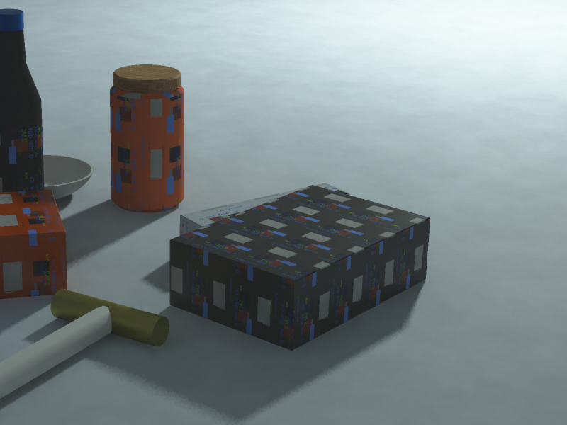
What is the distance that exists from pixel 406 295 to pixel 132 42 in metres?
1.139

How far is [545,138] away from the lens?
1.762m

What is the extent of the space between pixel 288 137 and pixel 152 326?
2.179ft

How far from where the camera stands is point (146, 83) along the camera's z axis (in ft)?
4.520

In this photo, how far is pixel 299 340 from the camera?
1.120 meters

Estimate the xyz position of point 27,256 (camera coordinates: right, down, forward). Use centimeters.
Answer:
(-23.7, 4.0, 119.1)

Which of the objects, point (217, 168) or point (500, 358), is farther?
point (217, 168)

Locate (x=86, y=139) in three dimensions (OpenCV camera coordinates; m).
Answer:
(-0.258, -0.096, 1.688)

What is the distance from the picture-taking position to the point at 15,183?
1.336 m

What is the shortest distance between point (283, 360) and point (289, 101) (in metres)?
0.854

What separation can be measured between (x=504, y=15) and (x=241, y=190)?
1239 millimetres

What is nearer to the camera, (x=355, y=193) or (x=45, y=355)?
(x=45, y=355)

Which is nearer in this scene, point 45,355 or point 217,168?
point 45,355

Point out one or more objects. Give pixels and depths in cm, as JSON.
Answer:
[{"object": "box", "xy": [298, 264], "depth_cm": 112.8}, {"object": "hammer", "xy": [79, 335], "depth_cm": 108.5}]

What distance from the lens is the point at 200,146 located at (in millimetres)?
1672

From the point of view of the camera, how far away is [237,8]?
8.418 ft

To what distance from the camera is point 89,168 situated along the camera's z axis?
1489mm

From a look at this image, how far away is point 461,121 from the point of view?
1830 millimetres
